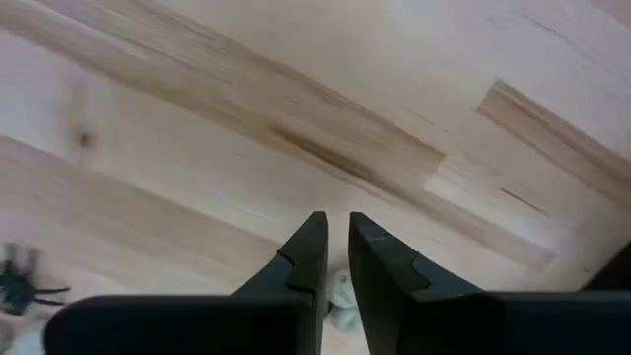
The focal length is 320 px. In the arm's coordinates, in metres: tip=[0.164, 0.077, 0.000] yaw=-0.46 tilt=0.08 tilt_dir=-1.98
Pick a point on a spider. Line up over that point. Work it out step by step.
Spider: pixel (18, 291)
Where the gripper would land: (342, 216)
Error right in the image: about -0.121 m
Error up in the image: about -0.028 m
Image right, in the arm's axes = (cos(yaw), sin(yaw)) = (cos(-0.46), sin(-0.46)) = (0.896, -0.444)
Image up, in the arm's axes = (-sin(yaw), cos(yaw)) = (0.444, 0.896)
Move = error right * image right + error up * image up = -0.121 * (0.896, -0.444) + (-0.028) * (0.444, 0.896) = (-0.121, 0.029) m
New position = tip + move = (0.164, 0.077) + (-0.121, 0.029) = (0.043, 0.106) m
Length of the move = sqrt((-0.121)^2 + 0.029^2) = 0.124 m
Lined up before moving (within 0.02 m)? 0.124 >= 0.02, so no
